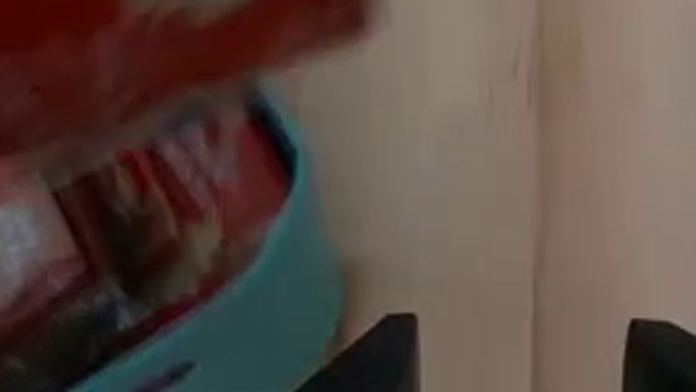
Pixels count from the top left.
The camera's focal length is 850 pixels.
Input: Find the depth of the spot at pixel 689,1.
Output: Its depth is about 368 millimeters.
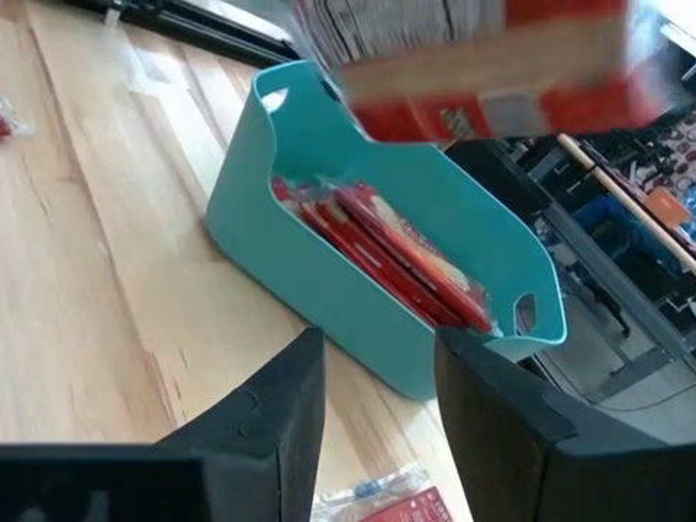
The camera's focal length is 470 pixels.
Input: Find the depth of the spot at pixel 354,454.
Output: Its depth is about 301 millimeters.
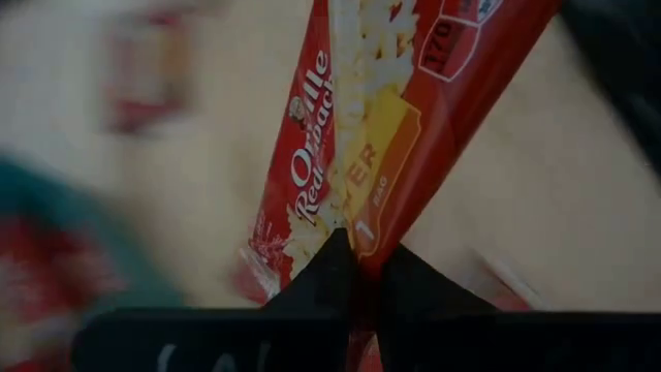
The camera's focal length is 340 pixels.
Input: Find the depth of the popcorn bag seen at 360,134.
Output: Its depth is about 97 millimeters.
